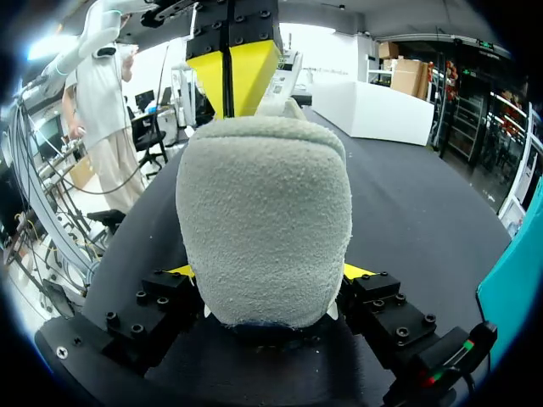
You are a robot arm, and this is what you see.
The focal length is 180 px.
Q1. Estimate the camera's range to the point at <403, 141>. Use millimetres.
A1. 396 millimetres.

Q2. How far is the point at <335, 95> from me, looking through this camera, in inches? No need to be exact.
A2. 17 inches.

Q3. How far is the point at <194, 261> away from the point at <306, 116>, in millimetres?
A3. 610 millimetres.

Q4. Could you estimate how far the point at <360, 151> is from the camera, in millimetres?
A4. 323 millimetres.

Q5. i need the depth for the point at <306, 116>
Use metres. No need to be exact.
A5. 0.56 metres.

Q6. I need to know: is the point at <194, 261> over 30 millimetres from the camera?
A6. Yes.

